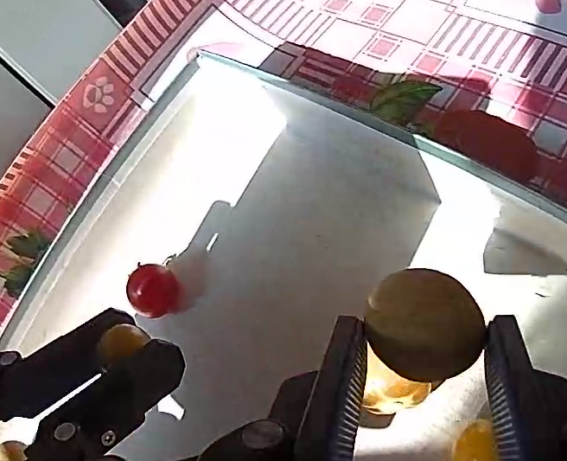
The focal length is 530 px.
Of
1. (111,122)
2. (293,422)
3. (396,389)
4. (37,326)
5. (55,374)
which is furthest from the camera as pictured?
(111,122)

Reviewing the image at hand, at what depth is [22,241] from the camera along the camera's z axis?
263 mm

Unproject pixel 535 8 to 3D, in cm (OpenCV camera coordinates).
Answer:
(11.1, -10.3, 20.8)

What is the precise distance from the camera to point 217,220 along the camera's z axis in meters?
0.233

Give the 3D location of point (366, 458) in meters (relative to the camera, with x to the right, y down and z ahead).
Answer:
(0.024, 0.075, 0.163)

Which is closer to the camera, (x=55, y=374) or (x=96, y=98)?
(x=55, y=374)

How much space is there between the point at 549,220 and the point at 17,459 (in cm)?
24.7

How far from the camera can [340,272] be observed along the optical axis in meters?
0.195

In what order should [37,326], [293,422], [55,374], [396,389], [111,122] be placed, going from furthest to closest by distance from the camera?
1. [111,122]
2. [37,326]
3. [55,374]
4. [396,389]
5. [293,422]

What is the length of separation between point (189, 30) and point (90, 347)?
17.8 cm

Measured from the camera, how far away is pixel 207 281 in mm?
222

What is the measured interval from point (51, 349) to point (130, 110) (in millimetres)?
145

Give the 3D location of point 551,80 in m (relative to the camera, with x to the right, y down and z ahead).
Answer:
(0.106, -0.062, 0.189)

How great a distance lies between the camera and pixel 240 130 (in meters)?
0.245

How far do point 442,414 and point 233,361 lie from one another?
82 millimetres

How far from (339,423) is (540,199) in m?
0.093

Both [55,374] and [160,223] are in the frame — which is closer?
[55,374]

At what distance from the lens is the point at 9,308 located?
26.6cm

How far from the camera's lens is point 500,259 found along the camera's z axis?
167mm

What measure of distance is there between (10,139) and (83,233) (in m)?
1.309

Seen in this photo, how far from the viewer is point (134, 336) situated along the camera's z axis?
176 mm

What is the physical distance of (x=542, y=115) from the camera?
0.185m

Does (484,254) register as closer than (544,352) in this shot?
No
